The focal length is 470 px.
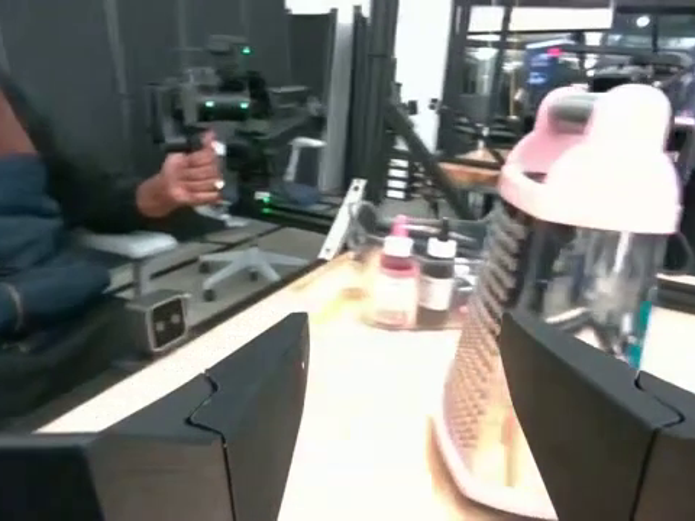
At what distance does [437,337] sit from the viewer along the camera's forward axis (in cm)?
50.3

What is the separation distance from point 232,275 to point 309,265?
78.98 inches

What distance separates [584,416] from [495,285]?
0.22 metres

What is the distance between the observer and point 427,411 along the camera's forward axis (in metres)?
0.38

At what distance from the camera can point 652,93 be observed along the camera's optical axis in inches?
8.28

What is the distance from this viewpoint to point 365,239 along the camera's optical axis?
78.8 cm

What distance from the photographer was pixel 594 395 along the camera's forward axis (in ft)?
0.23

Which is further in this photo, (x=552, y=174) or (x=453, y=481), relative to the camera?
(x=453, y=481)

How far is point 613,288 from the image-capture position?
0.755 ft

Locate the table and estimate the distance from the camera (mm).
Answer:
(362, 411), 380 mm

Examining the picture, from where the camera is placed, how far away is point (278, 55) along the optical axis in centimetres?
358.6

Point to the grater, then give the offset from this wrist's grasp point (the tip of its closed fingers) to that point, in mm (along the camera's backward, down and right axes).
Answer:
(576,275), offset (-127, -10, 102)

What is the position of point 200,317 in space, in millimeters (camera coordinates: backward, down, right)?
(-500, 59, -153)

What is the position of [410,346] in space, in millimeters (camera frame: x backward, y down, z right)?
(-483, 88, 65)

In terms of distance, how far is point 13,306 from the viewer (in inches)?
25.65

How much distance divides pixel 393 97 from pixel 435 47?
2.30m

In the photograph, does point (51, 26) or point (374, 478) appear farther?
point (51, 26)

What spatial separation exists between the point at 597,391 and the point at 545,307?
0.644 ft

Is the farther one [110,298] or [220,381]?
[110,298]
